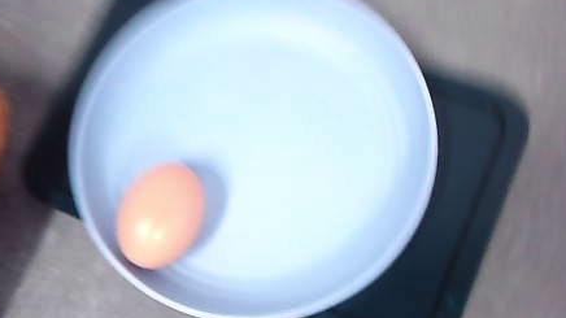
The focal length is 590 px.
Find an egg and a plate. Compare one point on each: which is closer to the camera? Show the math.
Egg: pixel (160, 214), depth ≈ 30.2 cm
Plate: pixel (268, 81), depth ≈ 35.4 cm
Compare the depths: 30.2 < 35.4
Answer: egg
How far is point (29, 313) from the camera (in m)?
0.344
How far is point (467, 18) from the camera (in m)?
0.361
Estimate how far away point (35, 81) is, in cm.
38.7
